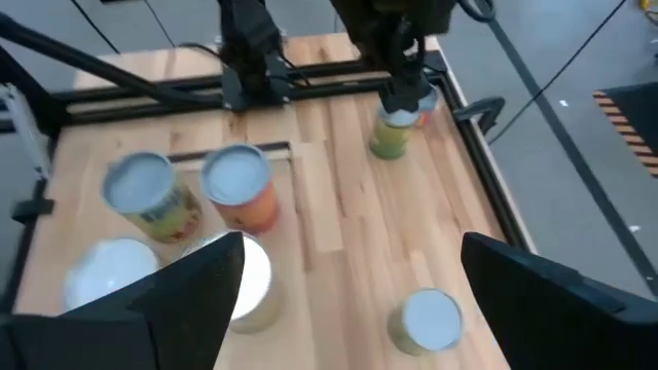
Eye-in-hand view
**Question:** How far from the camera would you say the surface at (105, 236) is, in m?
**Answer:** around 0.513 metres

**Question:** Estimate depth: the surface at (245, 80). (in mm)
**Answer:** around 593 millimetres

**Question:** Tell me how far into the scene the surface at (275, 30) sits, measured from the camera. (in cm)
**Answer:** around 52.5 centimetres

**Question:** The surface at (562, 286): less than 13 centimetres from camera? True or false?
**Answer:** true

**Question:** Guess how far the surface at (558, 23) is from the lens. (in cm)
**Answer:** around 210.4 centimetres

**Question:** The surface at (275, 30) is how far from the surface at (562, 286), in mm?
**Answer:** around 543 millimetres

